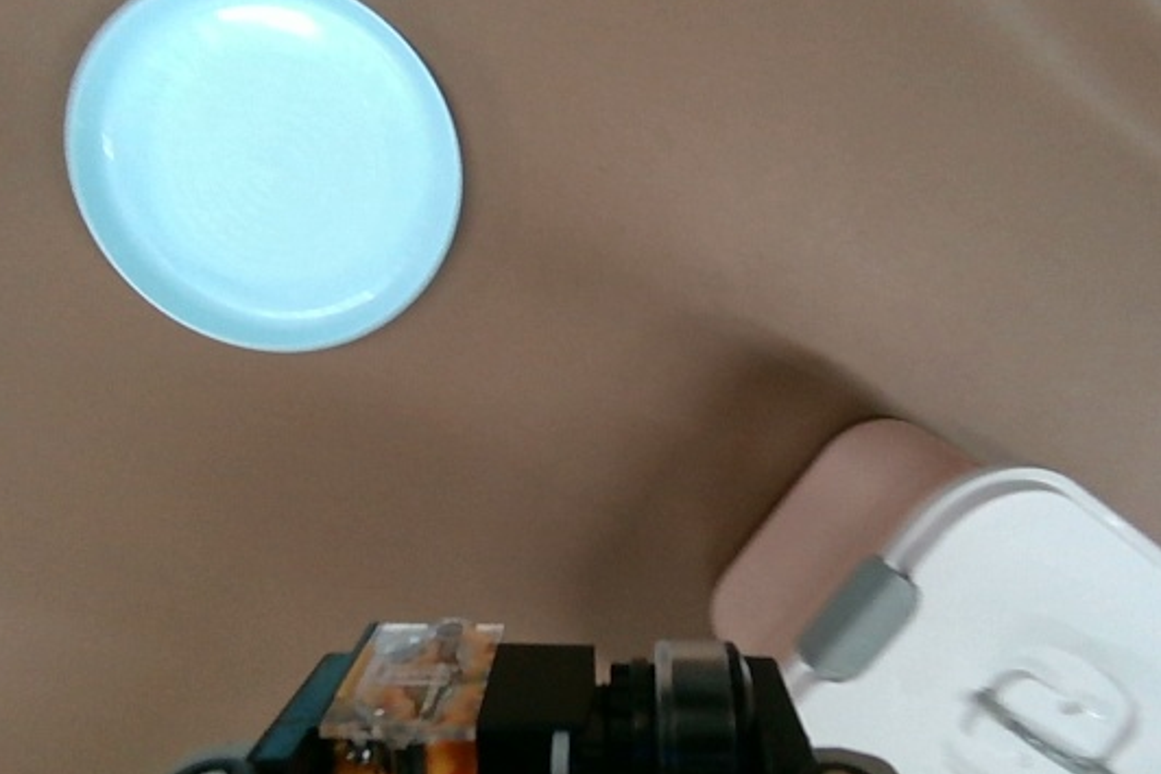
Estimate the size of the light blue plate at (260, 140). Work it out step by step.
Actual size ~ 18.4 cm
Opposite edges: (134, 287), (392, 29)
Apparent size = sqrt((392 - 134)**2 + (287 - 29)**2) = 365 px
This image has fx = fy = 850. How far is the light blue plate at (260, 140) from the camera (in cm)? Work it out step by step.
Depth = focal length * actual size / apparent size = 850 * 18.4 / 365 = 42.8 cm
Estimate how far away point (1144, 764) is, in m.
0.508
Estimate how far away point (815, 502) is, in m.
0.521
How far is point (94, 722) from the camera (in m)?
0.526
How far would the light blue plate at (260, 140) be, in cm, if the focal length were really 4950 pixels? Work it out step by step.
Depth = focal length * actual size / apparent size = 4950 * 18.4 / 365 = 249.5 cm
